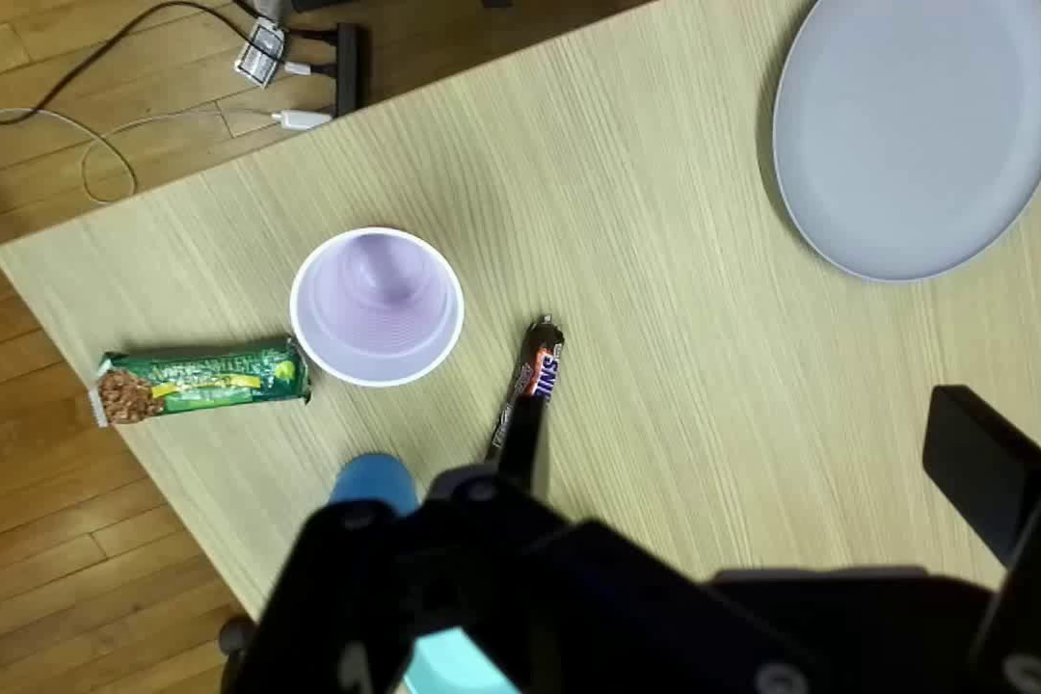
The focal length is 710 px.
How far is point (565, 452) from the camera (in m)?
0.587
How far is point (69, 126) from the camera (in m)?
1.018
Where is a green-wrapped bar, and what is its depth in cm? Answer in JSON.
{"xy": [156, 384], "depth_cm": 46.7}
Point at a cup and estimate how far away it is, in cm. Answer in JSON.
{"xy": [374, 287], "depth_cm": 50.3}
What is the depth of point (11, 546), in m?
1.197
